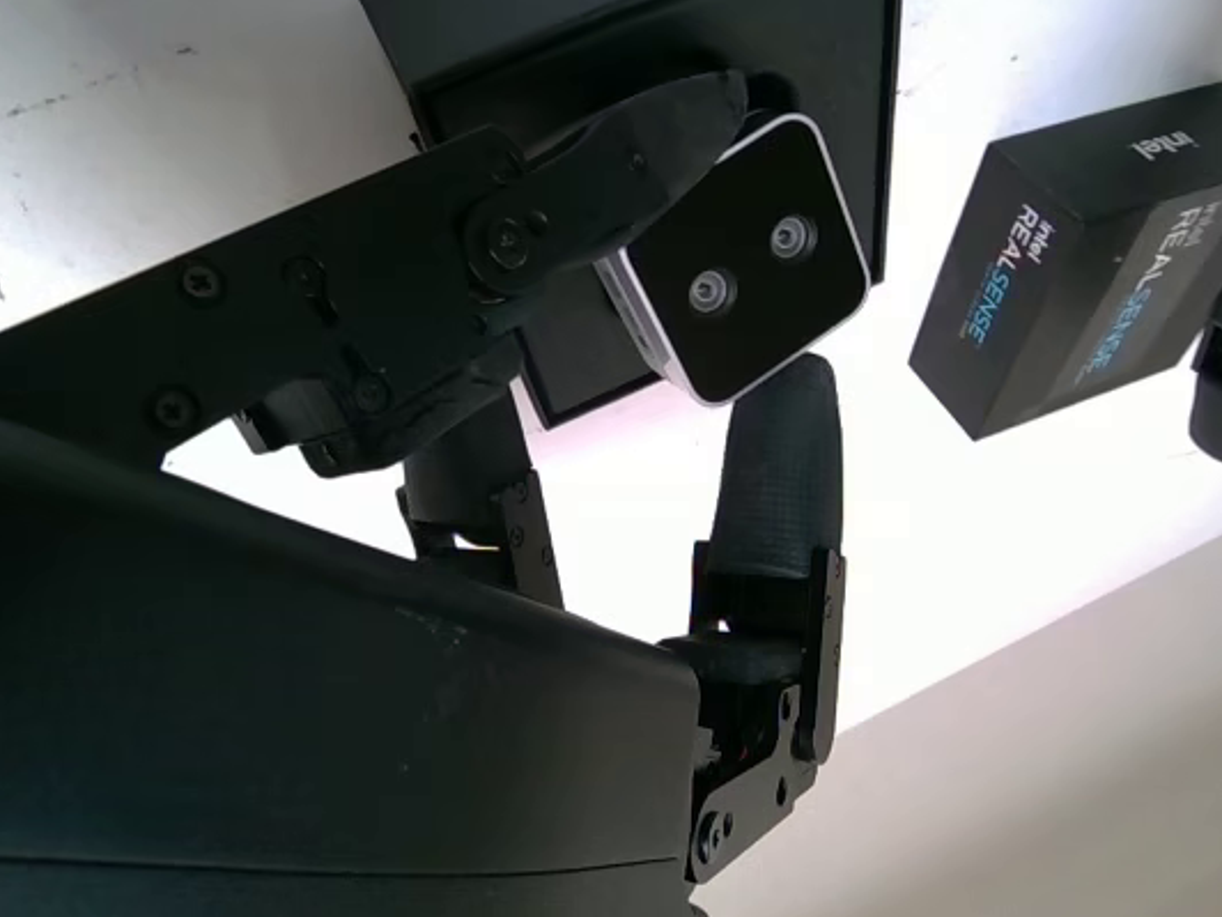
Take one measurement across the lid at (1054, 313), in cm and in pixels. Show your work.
True span ≈ 10.8 cm
Edges: (990, 435), (1172, 94)
Span in pixels = √((1172 − 990)² + (435 − 94)²) = 387 px
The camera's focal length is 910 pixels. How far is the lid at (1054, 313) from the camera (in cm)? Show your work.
Depth = focal length × true span ÷ span in pixels = 910 × 10.8 ÷ 387 = 25.4 cm
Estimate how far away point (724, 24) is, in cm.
14.4
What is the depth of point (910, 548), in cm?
43.1
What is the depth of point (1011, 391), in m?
0.270
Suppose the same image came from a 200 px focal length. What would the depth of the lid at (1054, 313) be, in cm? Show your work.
Depth = focal length × true span ÷ span in pixels = 200 × 10.8 ÷ 387 = 5.6 cm
